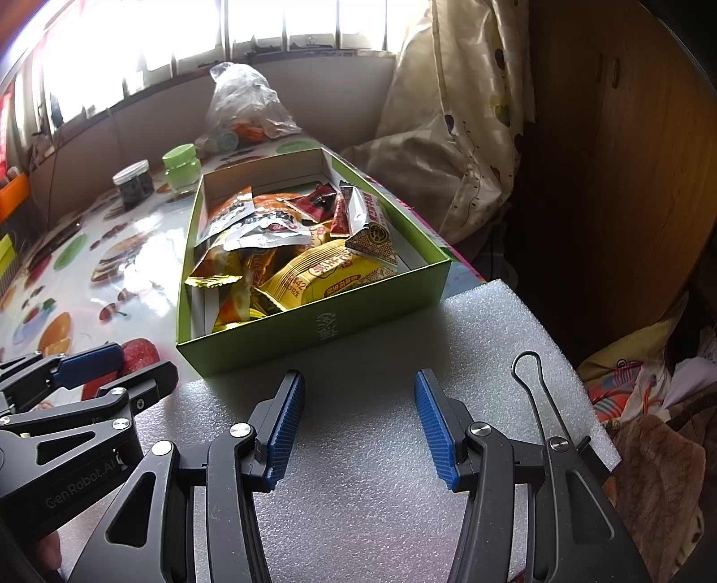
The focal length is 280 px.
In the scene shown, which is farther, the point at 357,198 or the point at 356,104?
the point at 356,104

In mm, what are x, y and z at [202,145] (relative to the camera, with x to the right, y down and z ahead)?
(-324, -335, 438)

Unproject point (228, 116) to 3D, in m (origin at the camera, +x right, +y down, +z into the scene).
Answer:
(-0.256, -0.374, 0.409)

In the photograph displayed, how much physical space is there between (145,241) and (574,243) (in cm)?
90.8

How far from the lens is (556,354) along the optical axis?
13.0 cm

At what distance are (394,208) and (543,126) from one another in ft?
2.293

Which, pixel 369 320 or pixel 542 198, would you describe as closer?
pixel 369 320

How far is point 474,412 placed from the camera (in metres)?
0.114

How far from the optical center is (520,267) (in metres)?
0.730

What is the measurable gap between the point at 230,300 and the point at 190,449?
9.4 cm

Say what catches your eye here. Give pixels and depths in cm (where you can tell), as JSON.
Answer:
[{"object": "wire clip", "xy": [533, 390]}, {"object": "white foam sheet", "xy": [381, 449], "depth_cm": 10.7}, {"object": "long green cardboard box", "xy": [314, 323], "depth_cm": 13.1}]

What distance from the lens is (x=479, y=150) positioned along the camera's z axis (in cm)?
47.3

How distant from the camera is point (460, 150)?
51.3 cm

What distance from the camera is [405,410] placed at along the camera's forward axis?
119mm

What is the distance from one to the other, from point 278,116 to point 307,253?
1.485 ft

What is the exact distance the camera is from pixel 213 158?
0.444 m

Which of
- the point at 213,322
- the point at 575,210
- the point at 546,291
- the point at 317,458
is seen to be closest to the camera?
the point at 317,458

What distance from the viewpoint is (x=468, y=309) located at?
6.11 inches
